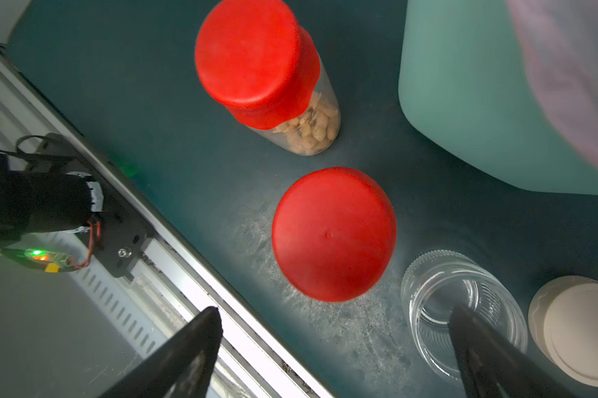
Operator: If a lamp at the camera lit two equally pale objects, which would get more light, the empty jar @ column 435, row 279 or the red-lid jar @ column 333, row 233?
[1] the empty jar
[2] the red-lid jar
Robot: 2
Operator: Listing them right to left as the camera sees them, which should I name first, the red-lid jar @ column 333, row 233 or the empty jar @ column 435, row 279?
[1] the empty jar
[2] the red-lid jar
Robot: 1
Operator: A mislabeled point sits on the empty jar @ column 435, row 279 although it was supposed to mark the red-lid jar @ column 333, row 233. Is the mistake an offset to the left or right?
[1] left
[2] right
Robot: 2
